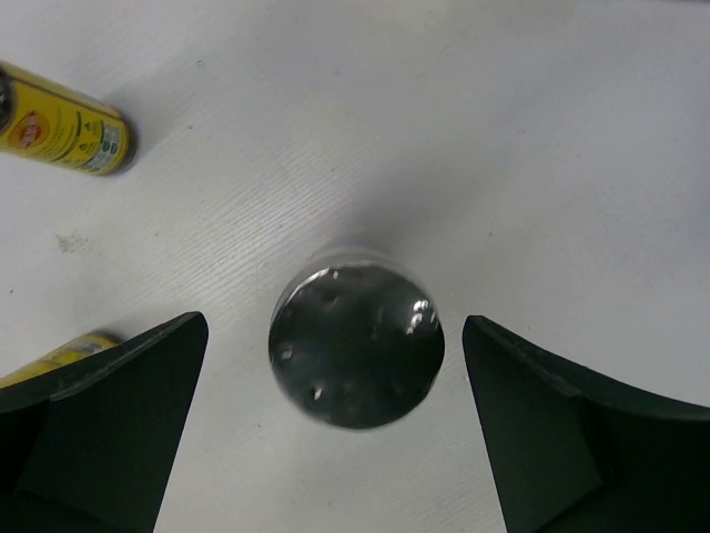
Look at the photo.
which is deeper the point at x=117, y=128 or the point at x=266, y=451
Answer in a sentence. It would be the point at x=266, y=451.
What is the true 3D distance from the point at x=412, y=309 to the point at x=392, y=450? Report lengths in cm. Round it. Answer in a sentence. I get 20 cm.
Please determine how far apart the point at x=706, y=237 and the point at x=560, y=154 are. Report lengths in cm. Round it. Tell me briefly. ~11 cm
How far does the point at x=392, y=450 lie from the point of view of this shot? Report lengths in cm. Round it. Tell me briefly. 30 cm from the camera.
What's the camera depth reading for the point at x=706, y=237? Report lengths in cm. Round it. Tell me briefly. 29 cm from the camera.
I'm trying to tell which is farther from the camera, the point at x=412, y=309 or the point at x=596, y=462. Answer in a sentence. It's the point at x=412, y=309.
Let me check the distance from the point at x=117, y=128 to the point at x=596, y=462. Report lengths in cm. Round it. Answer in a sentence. It comes to 27 cm.
